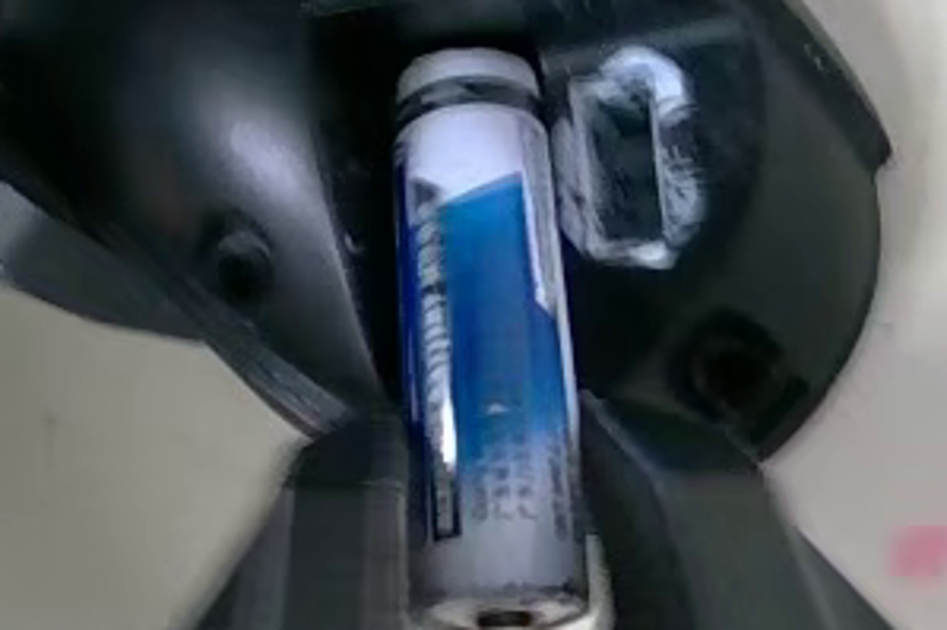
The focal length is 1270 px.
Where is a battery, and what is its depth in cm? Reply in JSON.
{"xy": [502, 555], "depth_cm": 9.3}
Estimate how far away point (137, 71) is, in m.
0.118
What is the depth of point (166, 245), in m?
0.120
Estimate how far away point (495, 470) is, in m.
0.095
